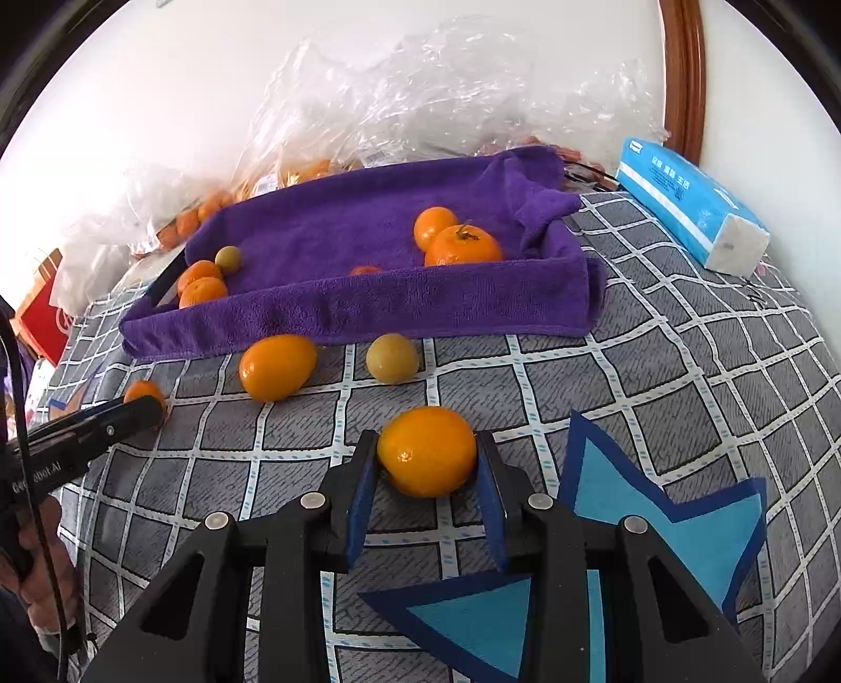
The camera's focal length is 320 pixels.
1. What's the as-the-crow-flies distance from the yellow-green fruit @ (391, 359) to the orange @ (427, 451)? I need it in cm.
5.3 centimeters
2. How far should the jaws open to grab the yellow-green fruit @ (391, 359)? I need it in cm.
2.4 centimeters
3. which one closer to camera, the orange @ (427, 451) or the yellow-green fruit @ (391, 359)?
The orange
